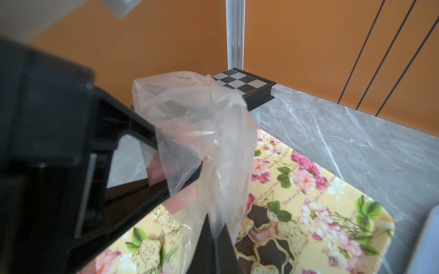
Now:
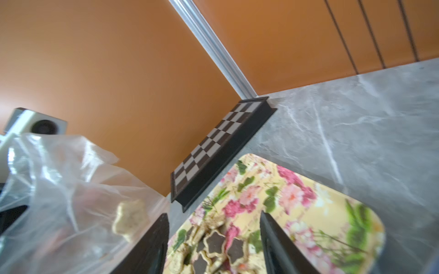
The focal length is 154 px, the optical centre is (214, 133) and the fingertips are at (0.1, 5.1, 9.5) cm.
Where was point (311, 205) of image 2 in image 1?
[325, 192]
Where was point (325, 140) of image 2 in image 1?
[326, 144]
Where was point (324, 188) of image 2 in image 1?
[343, 182]
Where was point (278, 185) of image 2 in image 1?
[290, 166]
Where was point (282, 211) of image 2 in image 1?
[299, 190]
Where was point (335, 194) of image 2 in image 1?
[351, 189]
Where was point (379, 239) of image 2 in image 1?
[390, 226]
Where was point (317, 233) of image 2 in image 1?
[333, 213]
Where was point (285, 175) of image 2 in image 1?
[299, 160]
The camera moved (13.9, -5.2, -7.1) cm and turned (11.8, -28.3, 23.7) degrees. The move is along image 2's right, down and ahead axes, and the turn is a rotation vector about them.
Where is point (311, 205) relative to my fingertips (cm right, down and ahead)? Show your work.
Same point in image 1: (325, 192)
Lens distortion: small
Corrected for the turn = (325, 192) rotated by (-11.8, 28.3, -23.7) degrees = (624, 176)
Parallax in x = 624 - 311 = 313 px
Pixels from centre = 624 - 214 = 410 px
Depth = (focal length × move right - pixels from centre × move ahead) / parallax = (154 × 13.9 - 410 × (-7.1)) / 313 = (2140.6 - (-2911)) / 313 = 5051.6 / 313 = 16.1 cm
Right of the camera ≈ 10.2 cm
Down from the camera ≈ 7.1 cm
From the fingertips = (right, down, depth) - fingertips = (10.2, 7.1, 16.1) - (0.1, 5.1, 9.5) = (10.1, 2.0, 6.6) cm
Between the fingers? no
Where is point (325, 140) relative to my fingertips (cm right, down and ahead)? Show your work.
Same point in image 1: (326, 144)
Lens distortion: small
Corrected for the turn = (326, 144) rotated by (-11.8, 28.3, -23.7) degrees = (529, 88)
Parallax in x = 529 - 325 = 204 px
Pixels from centre = 529 - 214 = 315 px
Depth = (focal length × move right - pixels from centre × move ahead) / parallax = (154 × 13.9 - 315 × (-7.1)) / 204 = (2140.6 - (-2236.5)) / 204 = 4377.1 / 204 = 21.5 cm
Right of the camera = (x - centre x) × depth / focal length = (325 - 214) × 21.5 / 154 = 15.5 cm
Down from the camera = (y - centre y) × depth / focal length = (140 - 133) × 21.5 / 154 = 1.0 cm
From the fingertips = (right, down, depth) - fingertips = (15.5, 1.0, 21.5) - (0.1, 5.1, 9.5) = (15.4, -4.1, 12.0) cm
Between the fingers? no
